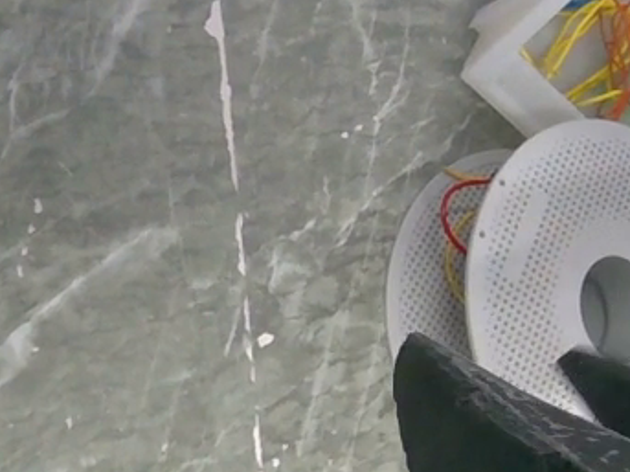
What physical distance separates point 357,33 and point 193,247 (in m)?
0.16

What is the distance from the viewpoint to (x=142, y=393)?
35.9cm

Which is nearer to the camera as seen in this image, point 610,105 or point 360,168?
point 360,168

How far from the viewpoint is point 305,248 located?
0.42 metres

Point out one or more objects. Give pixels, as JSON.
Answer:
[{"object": "cables", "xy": [610, 44]}]

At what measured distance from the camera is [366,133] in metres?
0.45

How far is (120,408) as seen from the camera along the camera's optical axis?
35.3 centimetres

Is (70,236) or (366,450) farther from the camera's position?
(366,450)

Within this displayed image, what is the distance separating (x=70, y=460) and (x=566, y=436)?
11.24 inches

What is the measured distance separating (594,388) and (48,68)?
0.27 m

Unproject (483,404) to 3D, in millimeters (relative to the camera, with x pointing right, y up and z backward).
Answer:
(22, -22, -109)

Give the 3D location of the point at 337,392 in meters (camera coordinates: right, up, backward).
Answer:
(0.010, -0.080, -0.413)

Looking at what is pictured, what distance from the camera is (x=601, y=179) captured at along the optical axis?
438 millimetres

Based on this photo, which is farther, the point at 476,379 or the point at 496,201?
the point at 496,201

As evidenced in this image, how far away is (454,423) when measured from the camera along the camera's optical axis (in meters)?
0.12

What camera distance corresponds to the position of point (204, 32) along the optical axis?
1.330 feet

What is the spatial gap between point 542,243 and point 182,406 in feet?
0.63

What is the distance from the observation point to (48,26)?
0.36m
